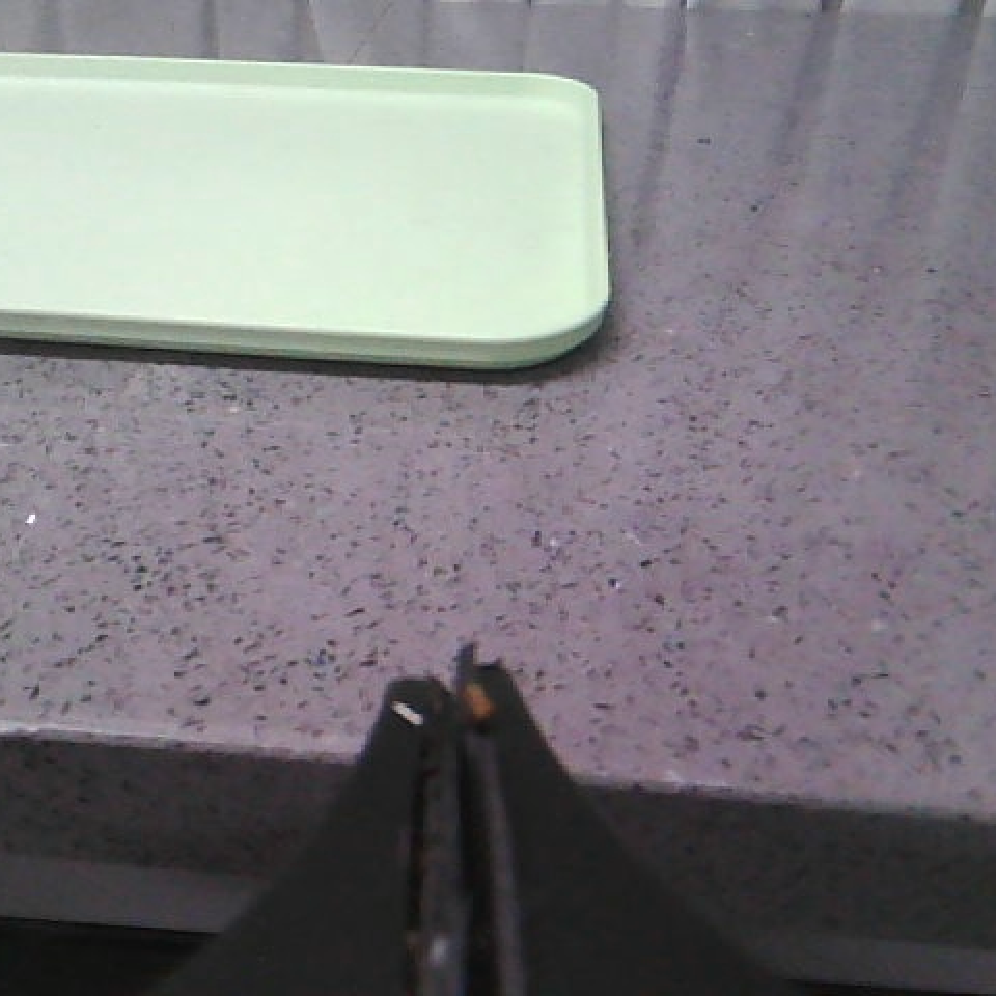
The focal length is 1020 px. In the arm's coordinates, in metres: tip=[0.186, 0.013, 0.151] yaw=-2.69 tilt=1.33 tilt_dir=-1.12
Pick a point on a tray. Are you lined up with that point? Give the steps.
Tray: at (337, 212)
Spot straight below the gripper: (467, 979)
Offset right in the image ≈ -0.040 m
Offset up in the image ≈ 0.274 m
Image right, in the arm's axes = (cos(yaw), sin(yaw)) = (cos(-2.69), sin(-2.69)) = (-0.900, -0.436)
Image up, in the arm's axes = (-sin(yaw), cos(yaw)) = (0.436, -0.900)
Move = offset right × image right + offset up × image up = -0.040 × (-0.900, -0.436) + 0.274 × (0.436, -0.900) = (0.155, -0.229) m
New position = tip + move = (0.186, 0.013) + (0.155, -0.229) = (0.341, -0.216) m
Length of the move = √(0.155² + (-0.229)²) = 0.277 m
Lined up (within 0.02 m)? 0.277 ≥ 0.02, so no
